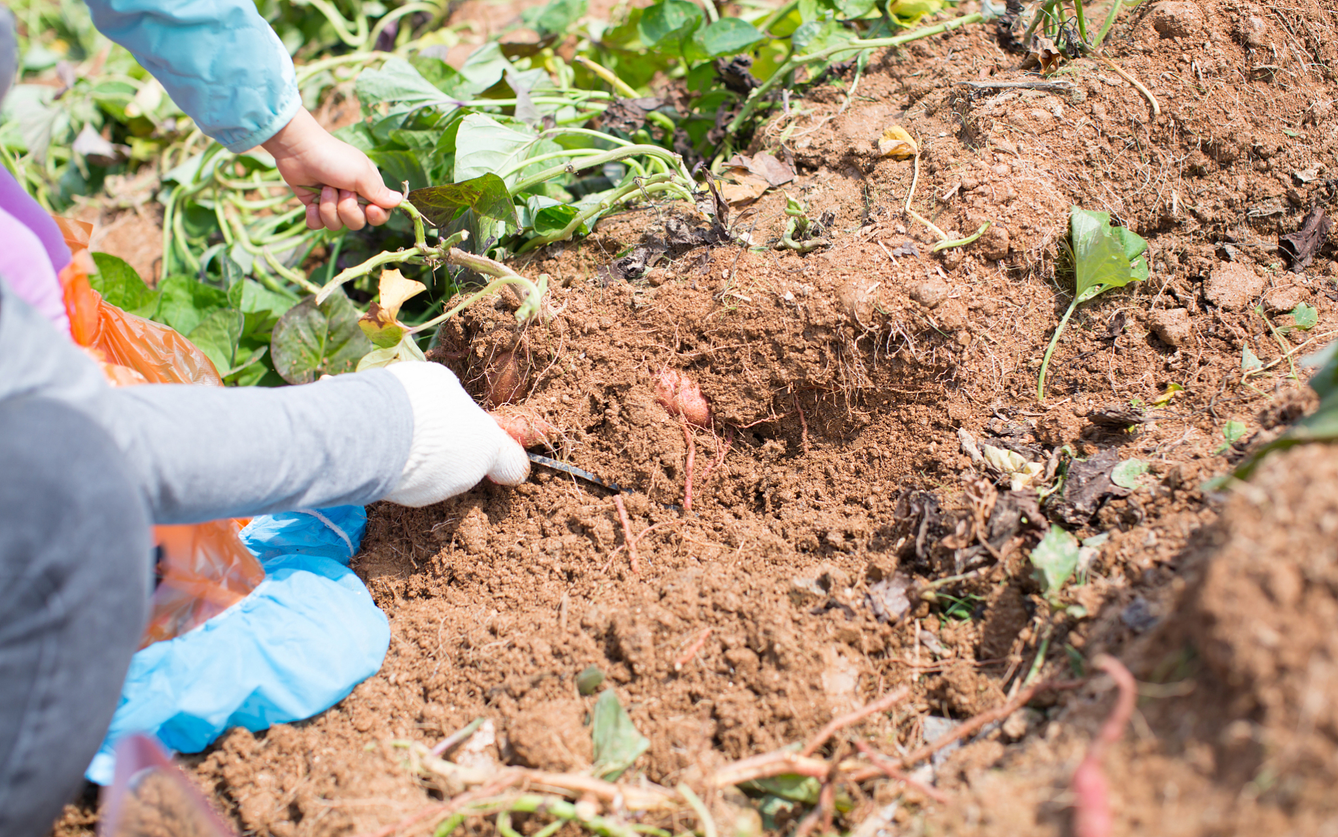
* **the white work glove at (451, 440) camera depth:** 0.595 meters
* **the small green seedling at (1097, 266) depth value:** 0.642 meters
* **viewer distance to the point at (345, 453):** 0.533 meters
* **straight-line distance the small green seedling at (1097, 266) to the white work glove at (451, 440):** 0.477 meters
